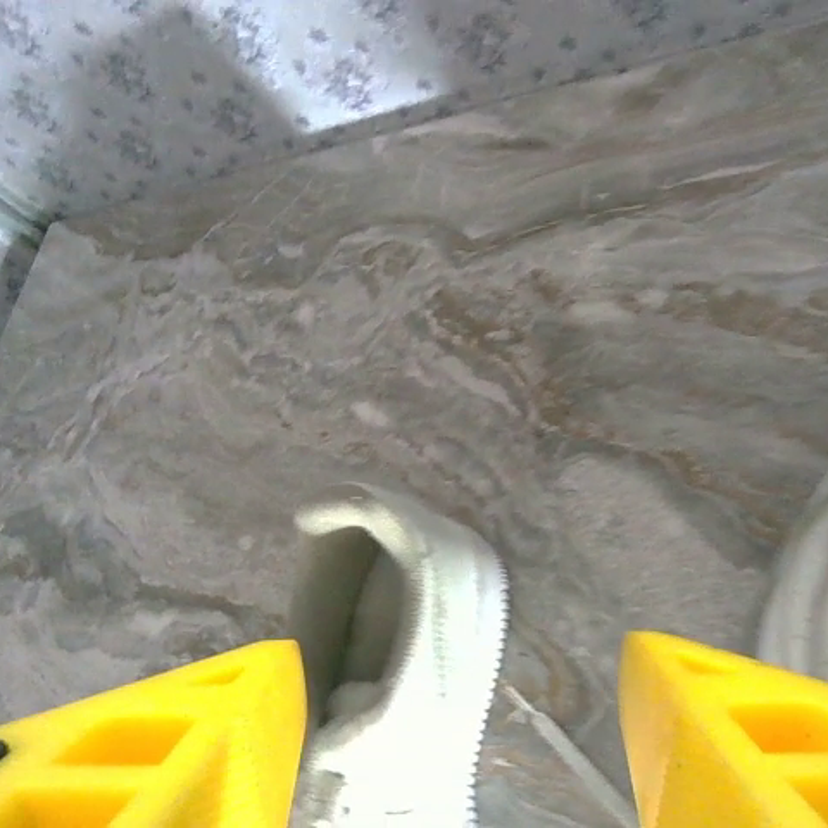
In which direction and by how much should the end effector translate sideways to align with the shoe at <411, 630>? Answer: The sideways correction needed to align the end effector with the shoe at <411, 630> is 1.7 centimeters left.
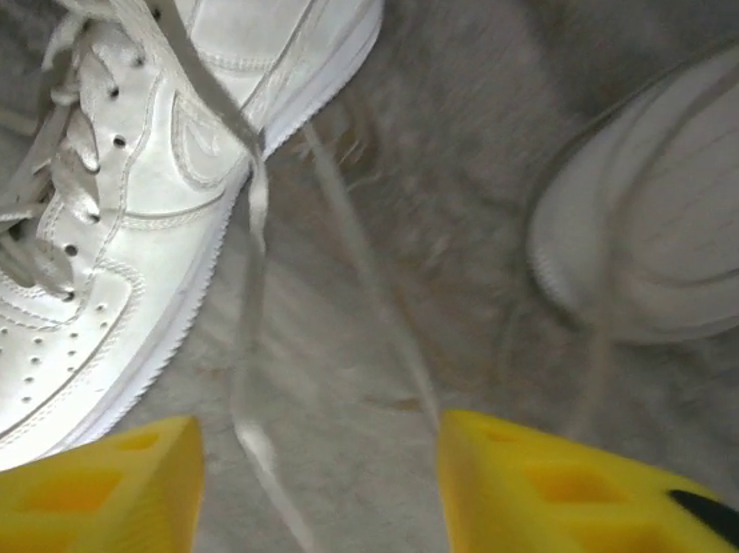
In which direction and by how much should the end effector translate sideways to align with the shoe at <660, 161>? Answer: The sideways correction needed to align the end effector with the shoe at <660, 161> is 11.4 centimeters right.
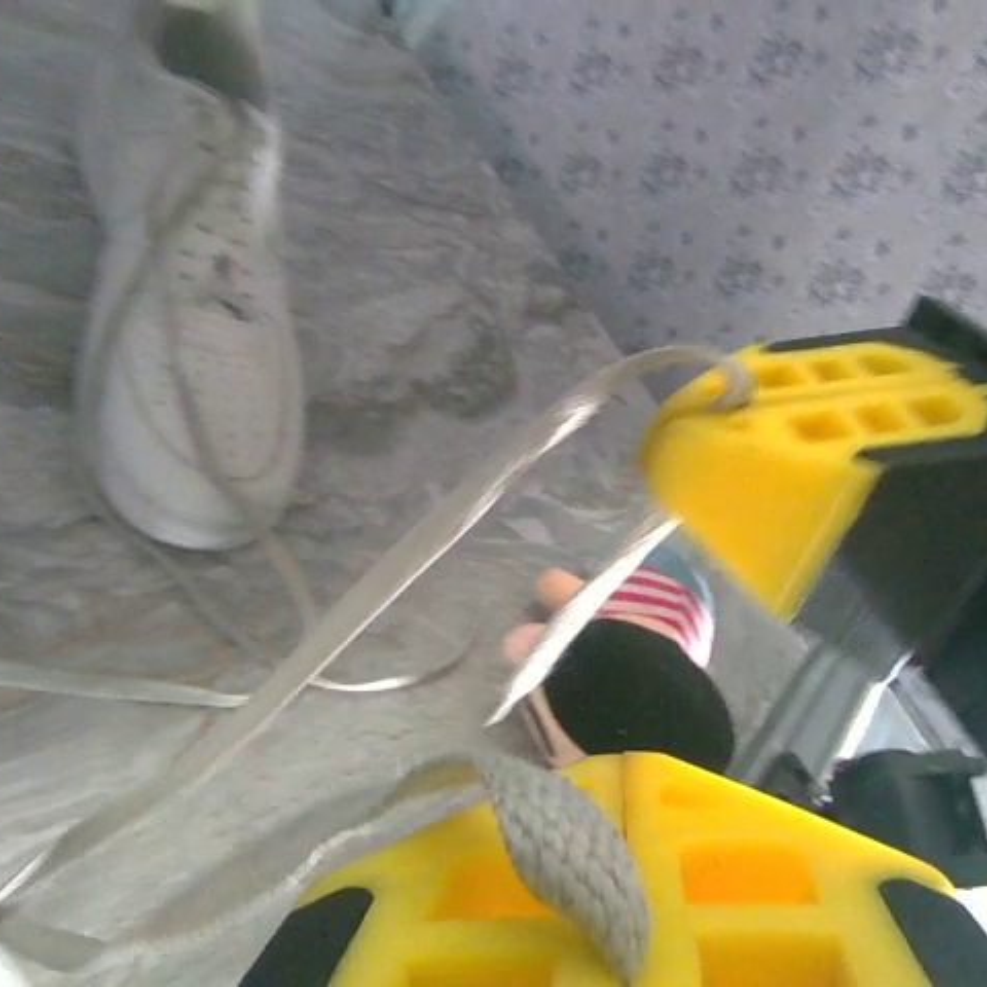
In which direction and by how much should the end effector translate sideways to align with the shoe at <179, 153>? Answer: The sideways correction needed to align the end effector with the shoe at <179, 153> is 19.0 centimeters left.
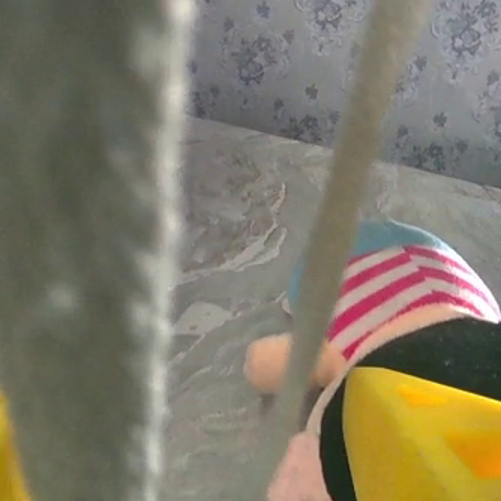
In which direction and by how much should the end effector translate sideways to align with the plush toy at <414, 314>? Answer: The sideways correction needed to align the end effector with the plush toy at <414, 314> is 8.3 centimeters right.
